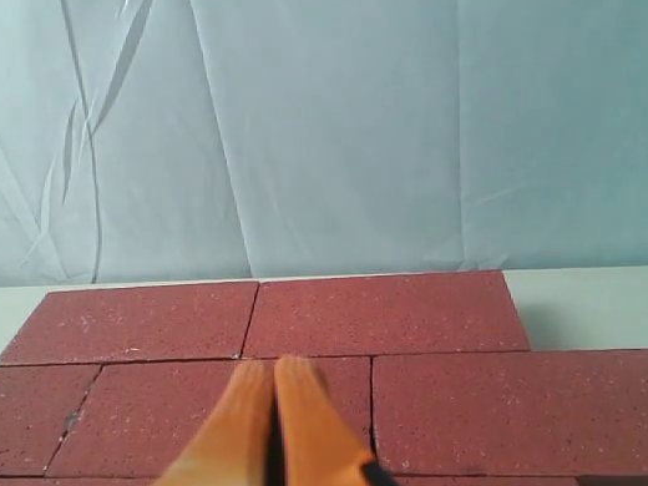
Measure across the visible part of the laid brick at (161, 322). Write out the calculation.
True size ≈ 23.3 cm
Edge pixels: (21, 329), (248, 319)
Apparent size = √((248 − 21)² + (329 − 319)²) = 227 px
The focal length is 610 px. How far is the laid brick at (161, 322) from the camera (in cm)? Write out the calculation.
Depth = focal length × true size ÷ apparent size = 610 × 23.3 ÷ 227 = 62.6 cm
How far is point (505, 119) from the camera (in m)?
0.596
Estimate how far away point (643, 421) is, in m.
0.417
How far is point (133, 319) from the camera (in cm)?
60.8
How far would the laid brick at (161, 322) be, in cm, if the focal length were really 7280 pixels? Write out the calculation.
Depth = focal length × true size ÷ apparent size = 7280 × 23.3 ÷ 227 = 747.2 cm
